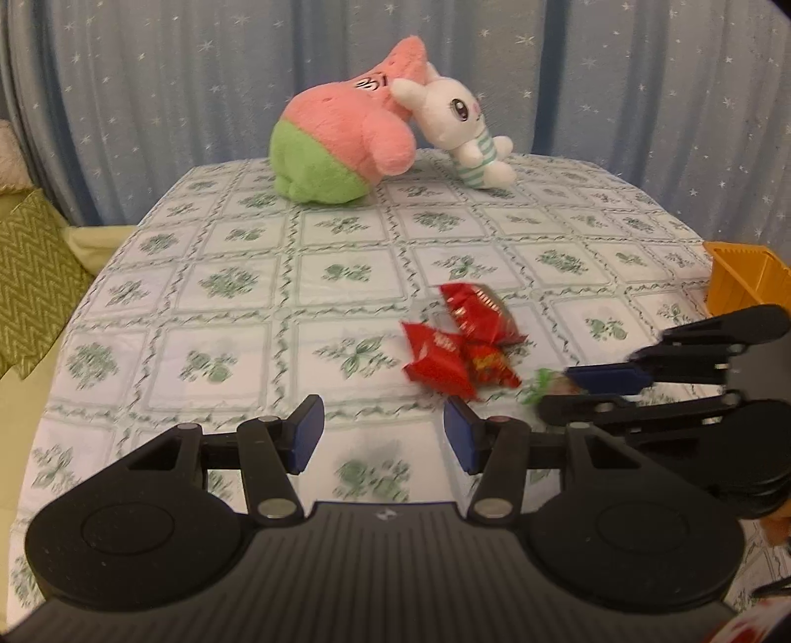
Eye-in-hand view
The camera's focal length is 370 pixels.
**If a second camera were placed far out along the first camera's view direction, facing back at it, which object would it see as closer, the red candy packet at (479, 313) or the white rabbit plush at (446, 110)?
[a] the red candy packet
[b] the white rabbit plush**
[b]

**If both were the same real size, which would look smaller in the photo: the white rabbit plush at (446, 110) or the red candy packet at (479, 313)?
[a] the red candy packet
[b] the white rabbit plush**
[b]

**Counting items across the picture from one side, which side, left or right, should you count from for the red candy packet at (479, 313) to be counted after the pink-and-green plush at (341, 137)?
[a] right
[b] left**
[b]

